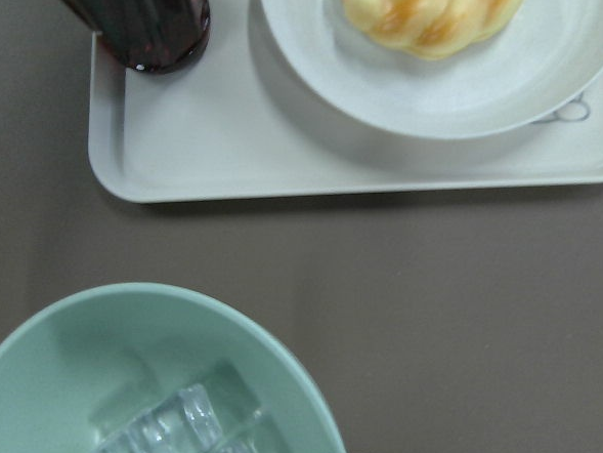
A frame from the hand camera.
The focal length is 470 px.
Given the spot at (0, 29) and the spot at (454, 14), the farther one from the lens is the spot at (0, 29).
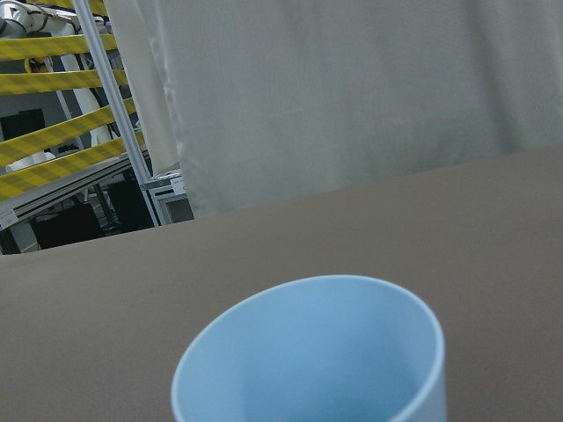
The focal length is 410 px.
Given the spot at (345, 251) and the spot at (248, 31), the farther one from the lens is the spot at (248, 31).
